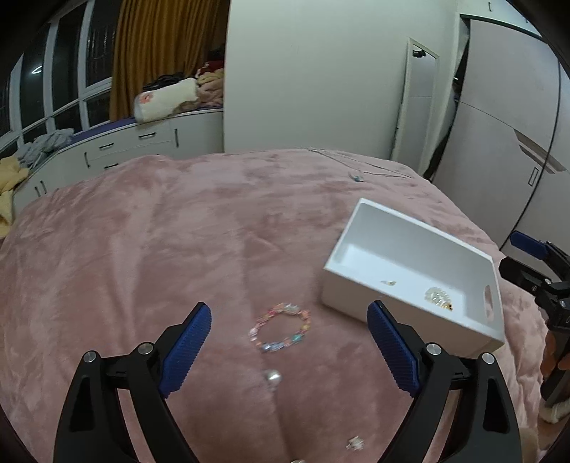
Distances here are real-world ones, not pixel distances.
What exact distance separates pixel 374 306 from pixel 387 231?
0.293m

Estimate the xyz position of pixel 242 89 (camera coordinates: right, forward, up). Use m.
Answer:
(-0.230, 0.890, 0.798)

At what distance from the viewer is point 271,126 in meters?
1.090

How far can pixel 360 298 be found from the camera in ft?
0.858

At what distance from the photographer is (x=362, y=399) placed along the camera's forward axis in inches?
8.32

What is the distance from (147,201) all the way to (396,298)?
19.63 inches

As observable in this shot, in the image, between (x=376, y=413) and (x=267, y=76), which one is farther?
(x=267, y=76)

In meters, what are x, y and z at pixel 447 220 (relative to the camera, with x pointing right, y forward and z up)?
(0.456, 0.495, 0.071)

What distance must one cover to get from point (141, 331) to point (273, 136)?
1.179 metres

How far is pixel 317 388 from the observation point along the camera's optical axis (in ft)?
0.724

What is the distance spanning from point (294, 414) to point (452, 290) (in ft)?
1.211

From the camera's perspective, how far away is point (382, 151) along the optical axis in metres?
1.431

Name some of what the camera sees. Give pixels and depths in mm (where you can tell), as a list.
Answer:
- white tray [360, 228]: 384 mm
- colourful bead bracelet [281, 328]

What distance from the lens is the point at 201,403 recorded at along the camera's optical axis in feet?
0.581

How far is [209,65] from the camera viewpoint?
3.543 ft

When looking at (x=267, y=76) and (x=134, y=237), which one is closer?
(x=134, y=237)

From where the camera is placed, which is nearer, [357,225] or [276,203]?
[357,225]

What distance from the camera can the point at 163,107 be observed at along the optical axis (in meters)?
1.015
